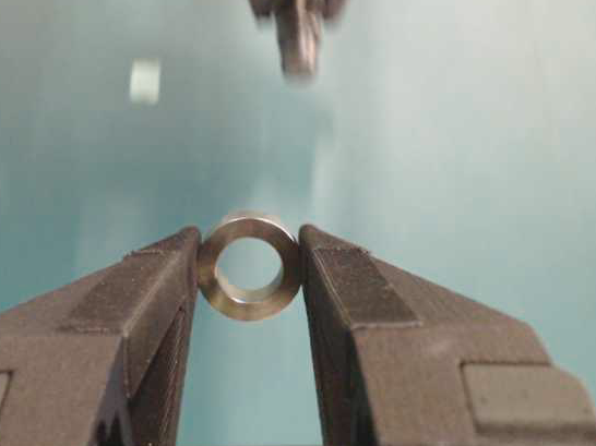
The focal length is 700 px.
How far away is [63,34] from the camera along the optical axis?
30.2 cm

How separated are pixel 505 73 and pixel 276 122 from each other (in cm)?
11.7

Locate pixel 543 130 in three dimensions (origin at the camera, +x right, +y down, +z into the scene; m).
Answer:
(0.114, -0.043, 0.326)

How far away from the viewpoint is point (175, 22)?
319mm

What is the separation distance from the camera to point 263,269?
0.284 meters

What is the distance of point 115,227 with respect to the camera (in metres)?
0.271

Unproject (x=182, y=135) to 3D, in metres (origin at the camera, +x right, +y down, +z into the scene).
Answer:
(-0.049, -0.037, 0.293)

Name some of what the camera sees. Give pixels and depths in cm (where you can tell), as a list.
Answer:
- washer (249, 265): 28.3 cm
- shaft (301, 21)

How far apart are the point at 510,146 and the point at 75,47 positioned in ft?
0.655

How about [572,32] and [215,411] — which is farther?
[572,32]

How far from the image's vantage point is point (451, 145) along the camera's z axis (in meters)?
0.313

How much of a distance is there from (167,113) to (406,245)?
0.116 m

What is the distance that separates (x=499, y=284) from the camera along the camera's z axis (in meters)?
0.293

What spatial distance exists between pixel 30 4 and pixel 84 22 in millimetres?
26

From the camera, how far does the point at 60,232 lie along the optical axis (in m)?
0.267

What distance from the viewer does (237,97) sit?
12.07 inches
